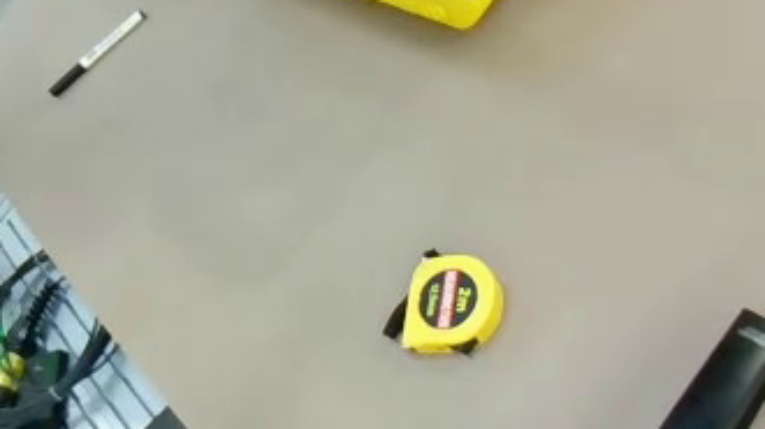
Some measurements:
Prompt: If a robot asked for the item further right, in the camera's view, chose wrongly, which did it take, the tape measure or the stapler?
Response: the tape measure

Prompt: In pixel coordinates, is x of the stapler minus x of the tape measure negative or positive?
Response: positive

